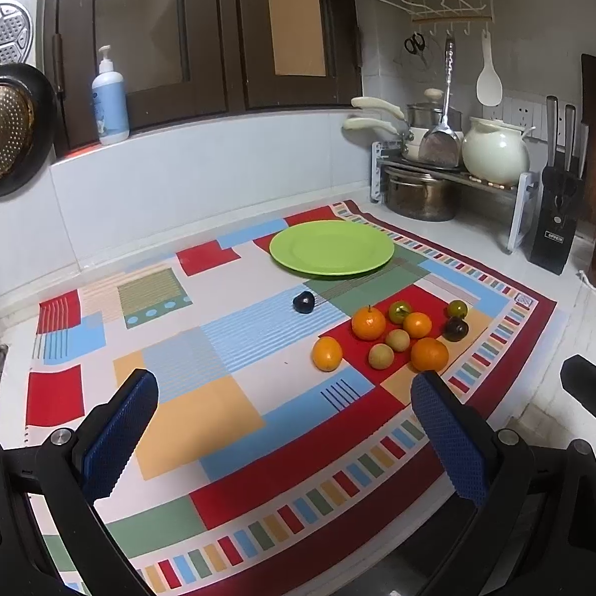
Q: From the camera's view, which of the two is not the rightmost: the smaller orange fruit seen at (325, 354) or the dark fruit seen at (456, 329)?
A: the smaller orange fruit
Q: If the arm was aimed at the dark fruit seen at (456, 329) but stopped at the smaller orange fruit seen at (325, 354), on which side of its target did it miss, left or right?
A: left
